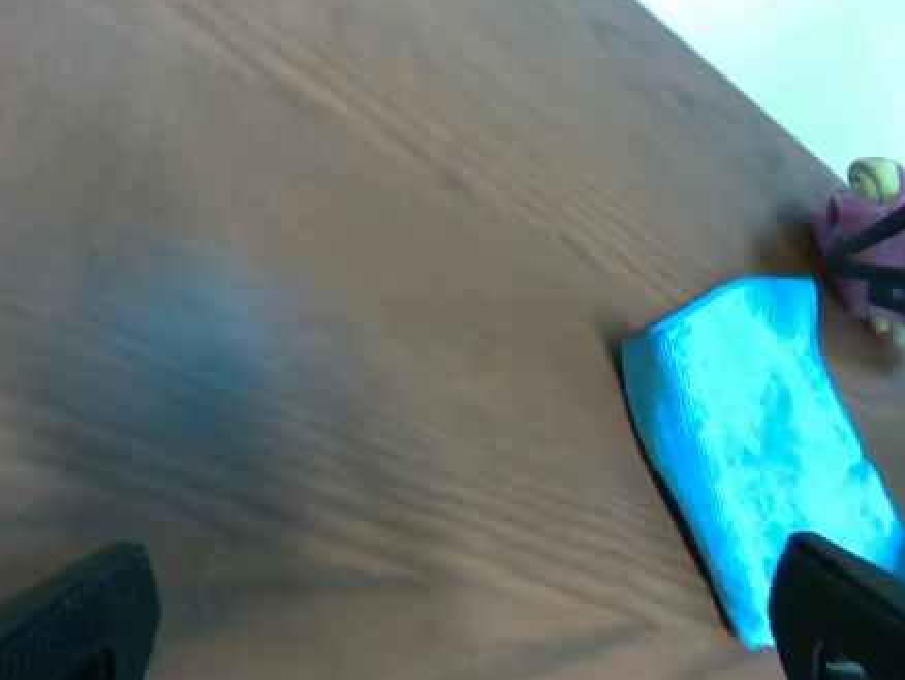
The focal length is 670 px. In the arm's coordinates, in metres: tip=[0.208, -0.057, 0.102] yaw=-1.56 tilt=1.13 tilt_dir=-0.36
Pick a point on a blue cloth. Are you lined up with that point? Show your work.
Blue cloth: pixel (742, 420)
Spot straight below the gripper: (171, 639)
Gap right in the picture ≈ 0.272 m
Gap up in the picture ≈ 0.129 m
Picture right, in the arm's axes = (cos(yaw), sin(yaw)) = (cos(-1.56), sin(-1.56)) = (0.011, -1.000)
Picture up, in the arm's axes = (-sin(yaw), cos(yaw)) = (1.000, 0.011)
Move = gap right · picture right + gap up · picture up = 0.272 · (0.011, -1.000) + 0.129 · (1.000, 0.011) = (0.132, -0.271) m
Goal = tip + move = (0.208, -0.057) + (0.132, -0.271) = (0.340, -0.328) m
Distance to move = √(0.132² + (-0.271)²) = 0.301 m
Lined up (within 0.02 m)? 0.301 ≥ 0.02, so no
